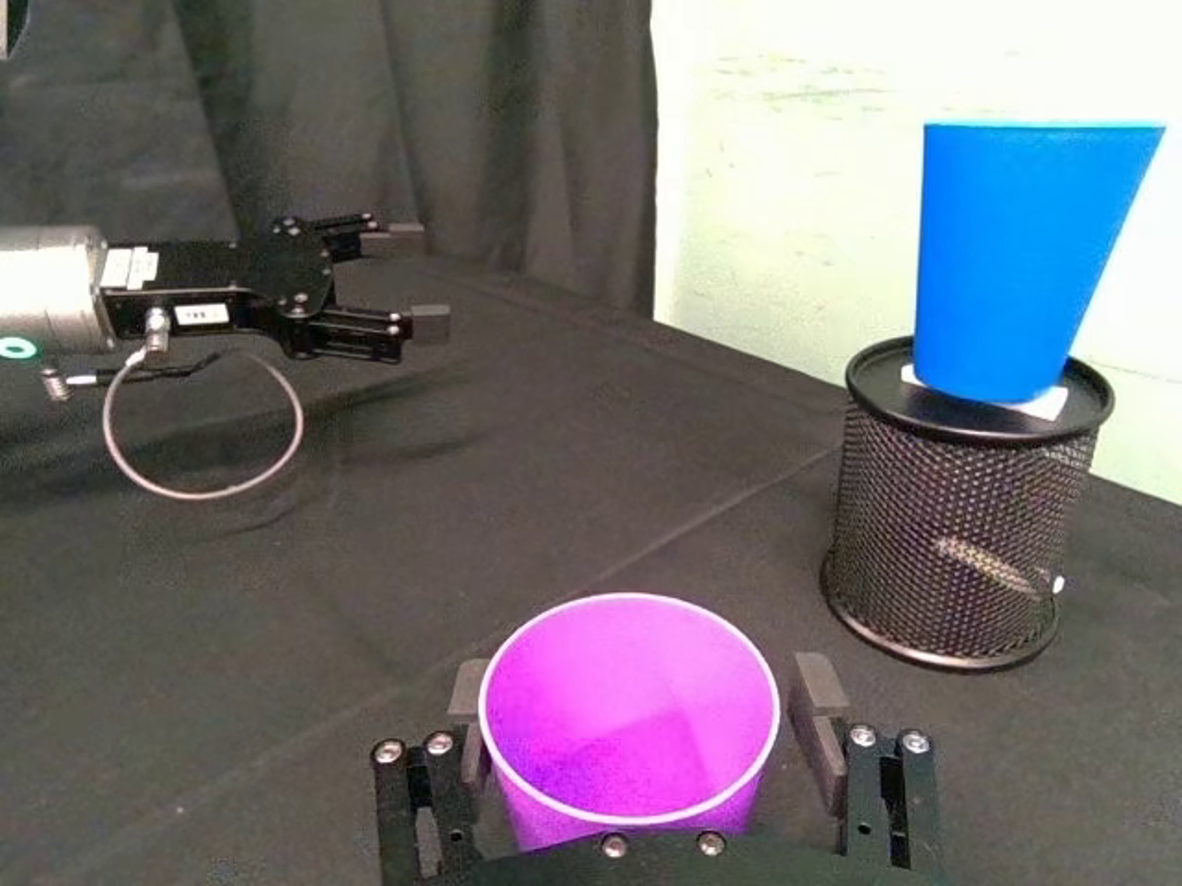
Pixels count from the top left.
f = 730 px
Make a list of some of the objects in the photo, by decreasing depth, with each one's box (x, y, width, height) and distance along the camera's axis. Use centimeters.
black mesh pencil holder: [822, 338, 292, 332], 23.7 cm
blue cup: [914, 124, 250, 278], 20.1 cm

